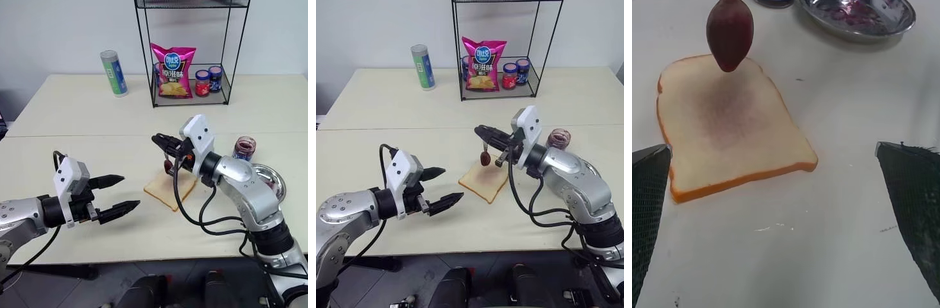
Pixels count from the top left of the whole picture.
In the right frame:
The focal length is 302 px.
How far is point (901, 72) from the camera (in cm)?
32.0
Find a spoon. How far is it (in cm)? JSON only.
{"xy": [728, 19], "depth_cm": 16.4}
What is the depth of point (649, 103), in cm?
26.1
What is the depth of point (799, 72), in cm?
30.2
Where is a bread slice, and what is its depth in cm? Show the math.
Position in the image: (731, 125)
Opposite edges: (663, 135), (785, 105)
Apparent span = √((785 - 663)² + (135 - 105)²) = 126 px
Actual span ≈ 10.1 cm
Distance from the camera = focal length × actual span / apparent span = 302 × 10.1 / 126 = 24.2 cm
